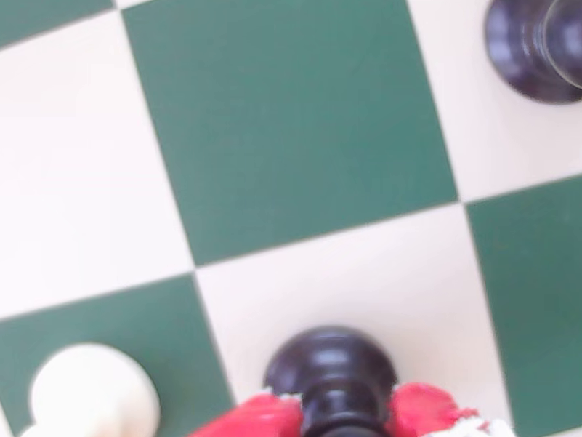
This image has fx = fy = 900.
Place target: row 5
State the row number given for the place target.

Row 5

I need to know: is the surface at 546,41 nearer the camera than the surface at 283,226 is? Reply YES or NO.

YES.

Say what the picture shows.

It shows a gripper with red tips around a dark chess piece on a green and white checkered board, with other pieces nearby.

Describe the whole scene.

A close view from above shows part of a checkered board with green and off-white squares. Two dark, glossy chess pieces stand on light squares, one at the bottom between red gripper tips and one in the upper right corner. A white piece sits on a green square at the lower left.

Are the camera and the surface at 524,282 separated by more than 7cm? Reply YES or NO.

YES.

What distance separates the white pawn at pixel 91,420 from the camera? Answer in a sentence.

Looking through the camera, the white pawn at pixel 91,420 is about 11.5cm away.

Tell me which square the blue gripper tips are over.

The gripper tips are red, not blue, and they are over a light square at the bottom.

